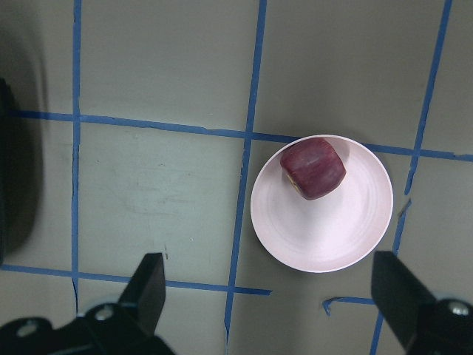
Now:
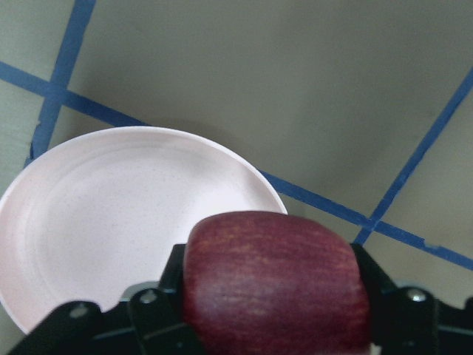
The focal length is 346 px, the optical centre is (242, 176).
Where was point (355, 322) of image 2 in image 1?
moved
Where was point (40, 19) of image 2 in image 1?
[241, 62]
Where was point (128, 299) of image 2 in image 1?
on the gripper
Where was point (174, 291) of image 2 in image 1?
on the gripper
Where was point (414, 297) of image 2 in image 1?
on the gripper
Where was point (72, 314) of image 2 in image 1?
on the gripper
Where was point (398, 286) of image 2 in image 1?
on the gripper
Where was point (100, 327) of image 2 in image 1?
on the gripper
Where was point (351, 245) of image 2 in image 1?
on the gripper
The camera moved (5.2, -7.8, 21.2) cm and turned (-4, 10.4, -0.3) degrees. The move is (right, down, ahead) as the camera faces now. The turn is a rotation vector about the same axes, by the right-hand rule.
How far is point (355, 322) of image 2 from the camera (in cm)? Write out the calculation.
In image 1: it moved, so can't triangulate
Depth: about 11.5 cm
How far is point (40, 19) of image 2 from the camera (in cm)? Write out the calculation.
In image 1: (241, 62)
Lens distortion: small
Without the rotation = (241, 62) rotated by (4, -10.4, 0.3) degrees = (177, 32)
Disparity in x = 177 - 40 = 137 px
Pixels from centre = 177 - 242 = -65 px
Depth = (focal length * move right - pixels from centre * move ahead) / disparity = (346 * 5.2 - (-65) * 21.2) / 137 = (1799.2 - (-1378)) / 137 = 3177.2 / 137 = 23.2 cm
